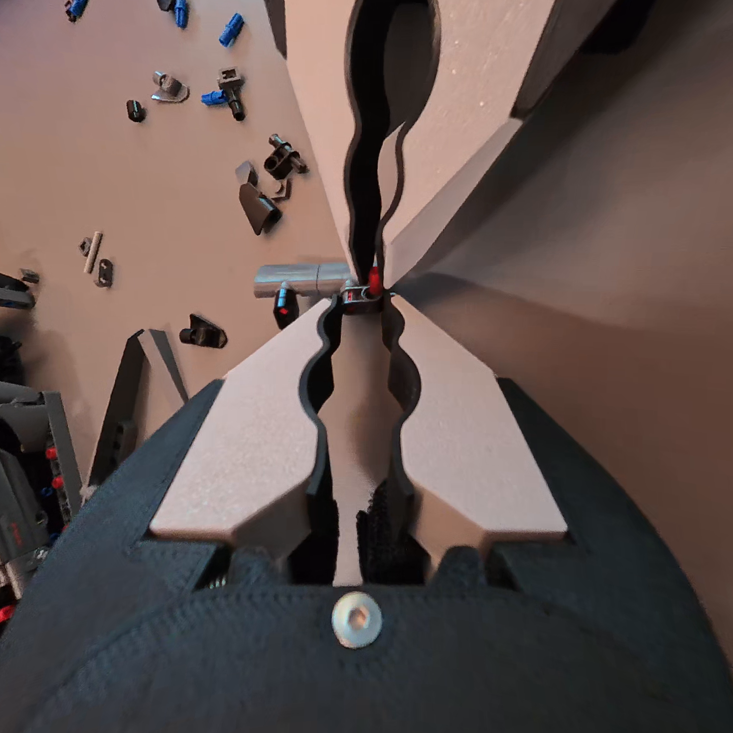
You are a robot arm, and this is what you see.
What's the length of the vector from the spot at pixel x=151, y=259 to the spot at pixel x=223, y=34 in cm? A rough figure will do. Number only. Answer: 12
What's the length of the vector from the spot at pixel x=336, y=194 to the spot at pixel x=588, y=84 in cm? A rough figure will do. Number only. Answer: 10
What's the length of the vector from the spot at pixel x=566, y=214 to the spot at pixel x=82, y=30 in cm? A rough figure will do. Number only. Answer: 31
